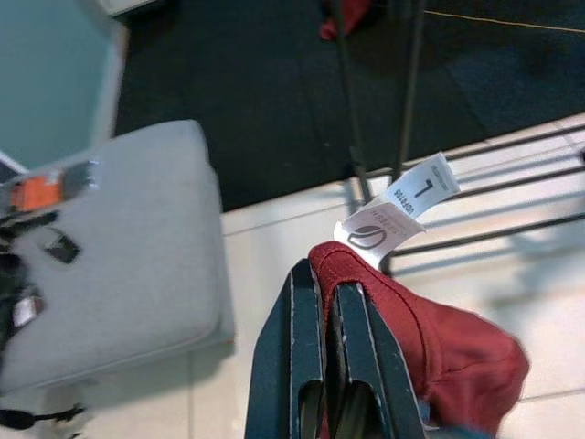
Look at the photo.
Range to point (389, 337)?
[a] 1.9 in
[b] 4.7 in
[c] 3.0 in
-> [c] 3.0 in
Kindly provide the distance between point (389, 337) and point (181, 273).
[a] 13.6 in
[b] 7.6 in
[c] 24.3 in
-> [c] 24.3 in
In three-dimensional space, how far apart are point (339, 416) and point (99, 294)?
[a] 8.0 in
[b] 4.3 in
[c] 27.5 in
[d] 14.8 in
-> [c] 27.5 in
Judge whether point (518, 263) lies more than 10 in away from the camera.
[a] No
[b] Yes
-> [b] Yes
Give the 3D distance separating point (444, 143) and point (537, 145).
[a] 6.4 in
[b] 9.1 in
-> [b] 9.1 in
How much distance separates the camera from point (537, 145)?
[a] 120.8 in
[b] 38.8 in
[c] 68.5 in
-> [b] 38.8 in
